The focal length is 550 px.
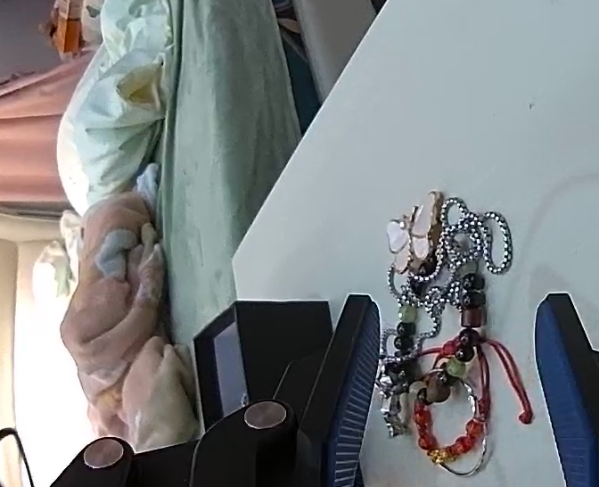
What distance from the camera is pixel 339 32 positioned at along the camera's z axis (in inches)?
32.33

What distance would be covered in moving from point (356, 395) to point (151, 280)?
67.3 centimetres

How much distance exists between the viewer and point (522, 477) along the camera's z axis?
0.185m

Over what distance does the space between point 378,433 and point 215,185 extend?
0.375 meters

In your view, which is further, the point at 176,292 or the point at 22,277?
the point at 22,277

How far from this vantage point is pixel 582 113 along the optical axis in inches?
6.27

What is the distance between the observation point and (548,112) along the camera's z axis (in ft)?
0.569

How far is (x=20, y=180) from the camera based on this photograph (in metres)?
2.227

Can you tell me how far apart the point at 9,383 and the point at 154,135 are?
1.781 m

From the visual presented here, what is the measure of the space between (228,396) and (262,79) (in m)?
0.439

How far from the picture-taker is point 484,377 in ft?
0.673

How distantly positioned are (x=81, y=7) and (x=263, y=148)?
1.536 metres

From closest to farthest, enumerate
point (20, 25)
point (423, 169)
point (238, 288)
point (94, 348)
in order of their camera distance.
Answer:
point (423, 169) < point (238, 288) < point (94, 348) < point (20, 25)

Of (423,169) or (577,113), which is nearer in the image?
(577,113)

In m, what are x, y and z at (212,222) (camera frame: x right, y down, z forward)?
(-0.092, -0.020, 0.577)

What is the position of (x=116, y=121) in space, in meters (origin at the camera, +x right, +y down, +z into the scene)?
(-0.295, -0.177, 0.817)

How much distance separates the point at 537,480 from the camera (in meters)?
0.177

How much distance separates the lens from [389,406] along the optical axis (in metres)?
0.262

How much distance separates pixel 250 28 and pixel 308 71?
10.9 centimetres

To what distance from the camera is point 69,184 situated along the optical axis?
187.2cm

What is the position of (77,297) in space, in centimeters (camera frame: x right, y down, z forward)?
(-31.6, 8.1, 72.6)

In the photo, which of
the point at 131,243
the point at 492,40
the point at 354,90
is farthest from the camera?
the point at 131,243

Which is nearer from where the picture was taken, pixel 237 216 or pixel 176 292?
pixel 237 216
